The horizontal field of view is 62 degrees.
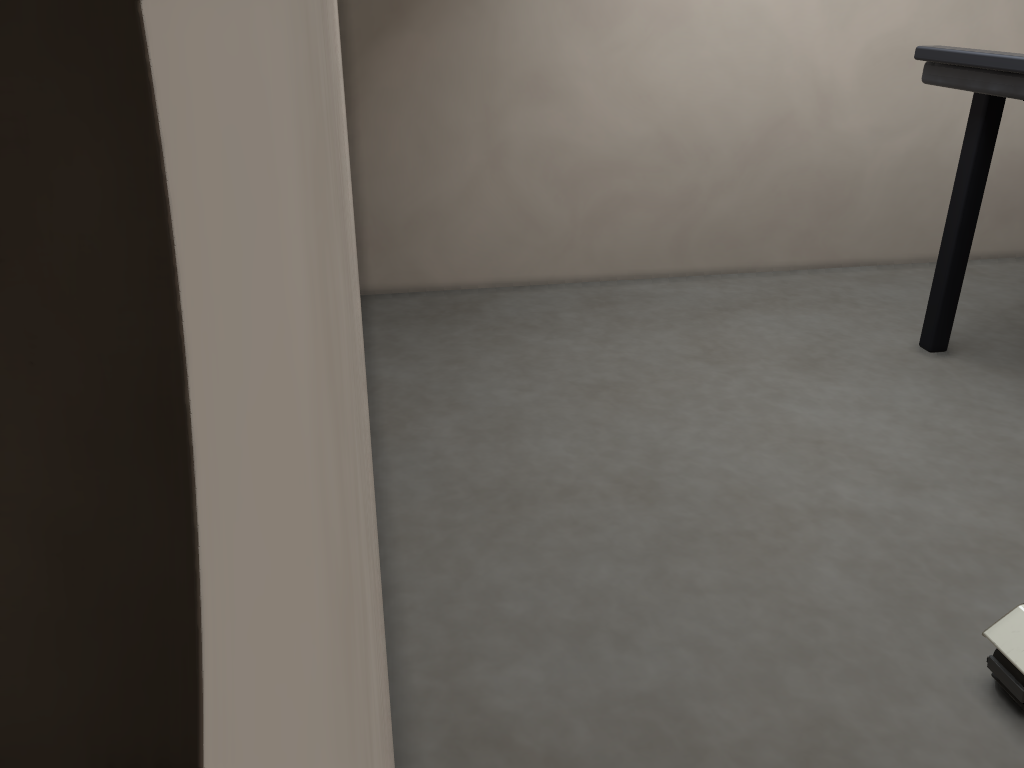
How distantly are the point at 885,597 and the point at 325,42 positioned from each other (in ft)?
4.96

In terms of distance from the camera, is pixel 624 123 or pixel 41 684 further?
pixel 624 123

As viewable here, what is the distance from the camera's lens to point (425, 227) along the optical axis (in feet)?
9.35

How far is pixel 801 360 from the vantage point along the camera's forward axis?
2404 mm

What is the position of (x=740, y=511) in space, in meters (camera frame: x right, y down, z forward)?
(0.458, 0.256, 1.713)

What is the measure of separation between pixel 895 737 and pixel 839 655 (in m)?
0.16

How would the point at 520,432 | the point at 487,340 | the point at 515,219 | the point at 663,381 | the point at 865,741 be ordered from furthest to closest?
the point at 515,219 > the point at 487,340 > the point at 663,381 > the point at 520,432 > the point at 865,741

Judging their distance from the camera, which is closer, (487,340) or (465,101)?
(487,340)

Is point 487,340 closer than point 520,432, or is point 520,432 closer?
point 520,432

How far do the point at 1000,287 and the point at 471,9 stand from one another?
2038 mm

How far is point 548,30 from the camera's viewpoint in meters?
2.66

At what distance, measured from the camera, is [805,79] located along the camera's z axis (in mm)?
2875

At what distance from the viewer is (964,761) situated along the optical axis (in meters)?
1.16

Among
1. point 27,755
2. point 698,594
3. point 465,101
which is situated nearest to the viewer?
point 27,755

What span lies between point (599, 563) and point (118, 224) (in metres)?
1.29

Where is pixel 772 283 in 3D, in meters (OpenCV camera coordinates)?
(0.923, -0.356, 3.027)

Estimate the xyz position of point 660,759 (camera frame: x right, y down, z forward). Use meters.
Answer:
(0.202, 0.511, 1.163)

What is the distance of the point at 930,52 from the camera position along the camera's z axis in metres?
2.17

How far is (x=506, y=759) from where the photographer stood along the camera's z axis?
1.16m

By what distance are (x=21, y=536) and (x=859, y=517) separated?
168.0 cm

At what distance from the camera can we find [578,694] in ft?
4.17

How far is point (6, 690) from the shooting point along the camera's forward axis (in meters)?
0.23

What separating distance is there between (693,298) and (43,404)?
2729 millimetres
